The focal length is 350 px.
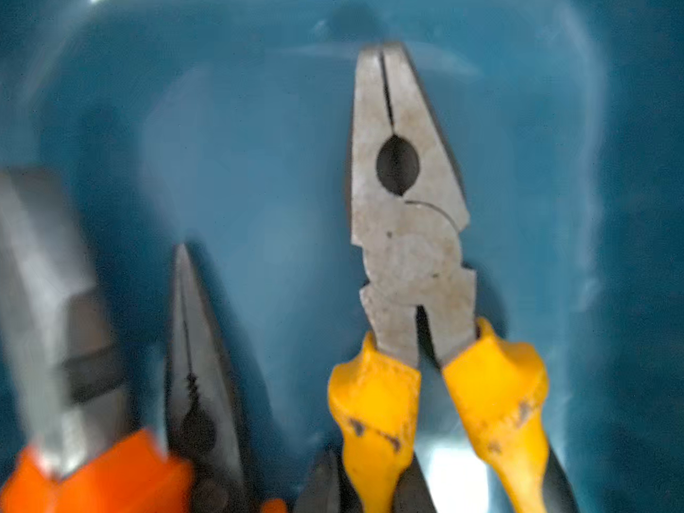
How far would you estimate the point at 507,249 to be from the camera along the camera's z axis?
8.8 centimetres

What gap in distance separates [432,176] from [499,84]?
0.031 m

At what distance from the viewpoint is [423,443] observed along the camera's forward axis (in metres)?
0.095

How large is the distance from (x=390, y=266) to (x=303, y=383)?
0.040m

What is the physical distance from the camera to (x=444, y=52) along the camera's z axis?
0.083m

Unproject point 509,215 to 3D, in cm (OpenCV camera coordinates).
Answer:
(4.2, -0.9, 8.7)

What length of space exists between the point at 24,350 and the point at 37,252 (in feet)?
0.063

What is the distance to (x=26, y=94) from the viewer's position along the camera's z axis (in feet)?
0.283

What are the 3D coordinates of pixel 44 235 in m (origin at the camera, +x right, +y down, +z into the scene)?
(-0.061, -0.004, 0.076)

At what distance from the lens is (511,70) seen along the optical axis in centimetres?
8.3

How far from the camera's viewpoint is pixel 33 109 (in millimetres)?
87

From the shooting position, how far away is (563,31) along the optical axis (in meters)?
0.081

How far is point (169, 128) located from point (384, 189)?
0.175 ft

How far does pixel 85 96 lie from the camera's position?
8.7 centimetres

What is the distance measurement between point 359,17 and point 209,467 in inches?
4.02

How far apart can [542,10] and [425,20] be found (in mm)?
26

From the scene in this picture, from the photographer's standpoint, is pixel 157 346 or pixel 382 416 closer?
pixel 382 416

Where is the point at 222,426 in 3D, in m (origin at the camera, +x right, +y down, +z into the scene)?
(-0.027, 0.037, 0.081)

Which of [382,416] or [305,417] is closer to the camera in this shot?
[382,416]

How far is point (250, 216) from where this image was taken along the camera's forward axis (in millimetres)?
89
